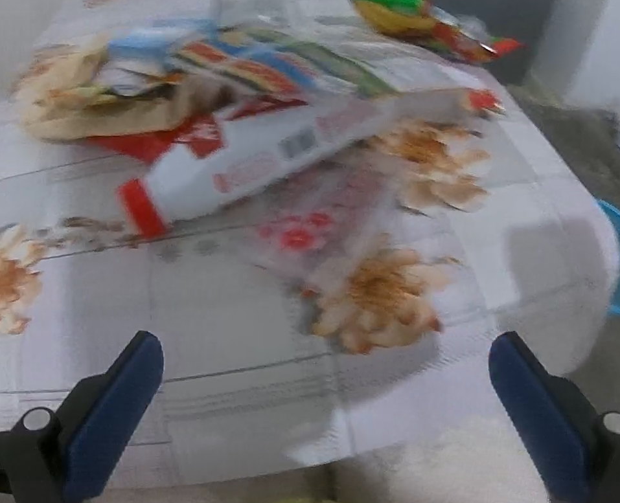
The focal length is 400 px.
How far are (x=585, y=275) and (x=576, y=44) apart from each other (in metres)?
1.298

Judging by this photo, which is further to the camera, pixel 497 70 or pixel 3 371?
pixel 497 70

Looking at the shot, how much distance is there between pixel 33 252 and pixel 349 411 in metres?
0.228

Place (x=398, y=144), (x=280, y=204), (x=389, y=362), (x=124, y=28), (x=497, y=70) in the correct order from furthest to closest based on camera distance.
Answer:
1. (x=497, y=70)
2. (x=124, y=28)
3. (x=398, y=144)
4. (x=280, y=204)
5. (x=389, y=362)

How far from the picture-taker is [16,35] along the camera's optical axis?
0.866 metres

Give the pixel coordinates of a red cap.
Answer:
(145, 210)

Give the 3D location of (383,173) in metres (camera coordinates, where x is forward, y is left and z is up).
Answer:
(0.273, -0.051, 0.055)

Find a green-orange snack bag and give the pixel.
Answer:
[399, 6]

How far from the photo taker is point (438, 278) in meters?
0.227

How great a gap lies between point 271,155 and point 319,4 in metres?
0.362

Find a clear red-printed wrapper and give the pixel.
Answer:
(321, 233)

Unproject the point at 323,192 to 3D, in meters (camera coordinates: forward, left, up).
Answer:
(0.263, -0.009, 0.039)

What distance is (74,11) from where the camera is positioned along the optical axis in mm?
488

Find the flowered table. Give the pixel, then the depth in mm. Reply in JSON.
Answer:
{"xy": [205, 330], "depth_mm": 206}

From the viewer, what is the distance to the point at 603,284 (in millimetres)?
228

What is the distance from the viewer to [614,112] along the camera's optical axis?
115.3 cm

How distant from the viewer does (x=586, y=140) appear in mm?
1067

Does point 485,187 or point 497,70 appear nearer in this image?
point 485,187

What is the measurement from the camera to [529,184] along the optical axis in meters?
0.271

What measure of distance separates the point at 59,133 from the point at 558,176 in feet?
1.371

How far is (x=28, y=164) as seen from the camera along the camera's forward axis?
10.93 inches
